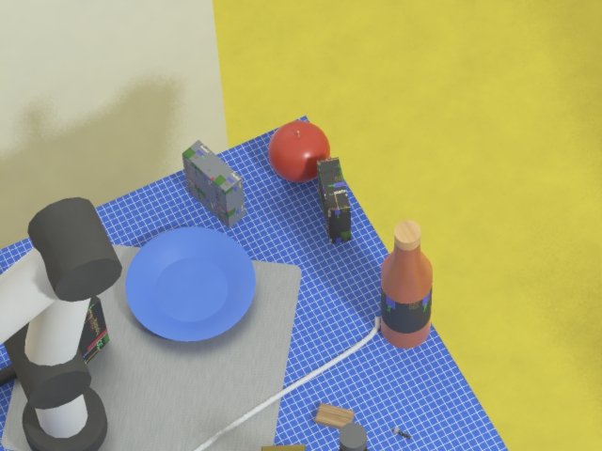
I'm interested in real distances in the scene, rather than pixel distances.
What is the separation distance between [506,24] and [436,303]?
52.7 cm

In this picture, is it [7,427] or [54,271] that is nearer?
[54,271]

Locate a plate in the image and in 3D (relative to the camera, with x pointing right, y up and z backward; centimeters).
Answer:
(190, 284), at (-13.5, -7.2, -275.9)

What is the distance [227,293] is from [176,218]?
0.13m

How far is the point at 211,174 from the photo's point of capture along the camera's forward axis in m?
2.74

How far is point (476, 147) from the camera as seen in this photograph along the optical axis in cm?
356.4

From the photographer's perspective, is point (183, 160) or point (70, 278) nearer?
point (70, 278)

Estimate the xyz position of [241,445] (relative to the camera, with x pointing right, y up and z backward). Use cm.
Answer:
(-7.0, -25.9, -265.4)

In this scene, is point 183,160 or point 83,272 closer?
point 83,272

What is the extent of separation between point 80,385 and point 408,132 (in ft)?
3.92

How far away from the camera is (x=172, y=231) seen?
2779 mm

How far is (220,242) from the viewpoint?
9.099 feet

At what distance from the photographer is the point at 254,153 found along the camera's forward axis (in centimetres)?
285.7

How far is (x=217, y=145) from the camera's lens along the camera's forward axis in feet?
11.42

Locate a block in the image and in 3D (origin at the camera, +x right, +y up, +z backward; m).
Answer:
[333, 416], at (0.038, -0.225, -2.656)

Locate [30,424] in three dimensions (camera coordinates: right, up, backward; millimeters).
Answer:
(-316, -232, -2637)

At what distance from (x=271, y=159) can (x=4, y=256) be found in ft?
1.15

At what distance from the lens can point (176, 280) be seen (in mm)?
2763

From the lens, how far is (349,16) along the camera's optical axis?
3697mm
